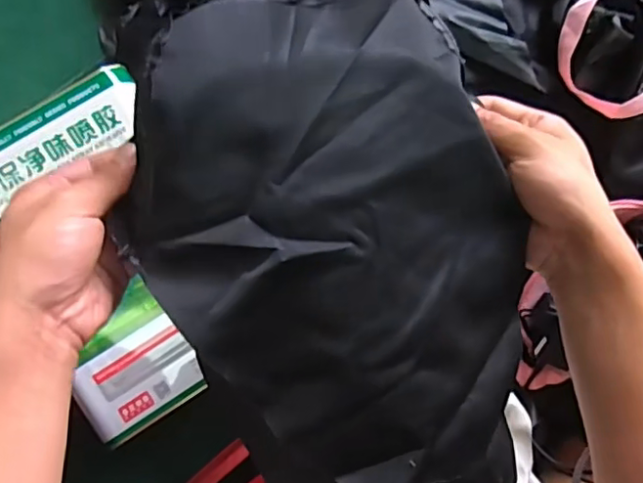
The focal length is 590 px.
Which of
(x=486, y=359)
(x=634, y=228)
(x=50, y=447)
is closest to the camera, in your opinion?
(x=50, y=447)

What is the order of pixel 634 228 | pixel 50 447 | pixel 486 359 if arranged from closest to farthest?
pixel 50 447, pixel 486 359, pixel 634 228

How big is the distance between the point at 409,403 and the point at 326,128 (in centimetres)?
16.2

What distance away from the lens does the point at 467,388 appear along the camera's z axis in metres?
0.344

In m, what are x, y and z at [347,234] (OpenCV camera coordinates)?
(0.015, -0.004, 0.324)

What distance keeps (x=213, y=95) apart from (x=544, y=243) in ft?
0.718

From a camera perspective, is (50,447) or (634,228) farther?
(634,228)

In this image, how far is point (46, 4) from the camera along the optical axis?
0.893 m

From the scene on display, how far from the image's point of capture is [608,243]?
1.124ft

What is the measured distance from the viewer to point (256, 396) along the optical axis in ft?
1.102

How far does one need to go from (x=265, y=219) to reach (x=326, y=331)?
71mm

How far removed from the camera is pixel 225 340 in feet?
1.082

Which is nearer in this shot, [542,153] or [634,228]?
[542,153]

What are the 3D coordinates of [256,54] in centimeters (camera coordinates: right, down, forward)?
(-3.5, -10.2, 33.0)

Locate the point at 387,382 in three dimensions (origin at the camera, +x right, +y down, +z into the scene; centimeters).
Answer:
(3.8, 8.0, 32.7)

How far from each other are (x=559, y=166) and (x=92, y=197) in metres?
0.276

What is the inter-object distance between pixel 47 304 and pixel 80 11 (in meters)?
0.720

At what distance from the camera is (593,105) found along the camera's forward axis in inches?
25.54

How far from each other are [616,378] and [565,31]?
0.444m

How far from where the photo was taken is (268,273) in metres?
0.325

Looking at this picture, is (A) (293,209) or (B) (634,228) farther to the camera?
(B) (634,228)

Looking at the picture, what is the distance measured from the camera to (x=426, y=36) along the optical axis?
36.3 centimetres

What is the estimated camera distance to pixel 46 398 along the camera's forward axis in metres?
0.320
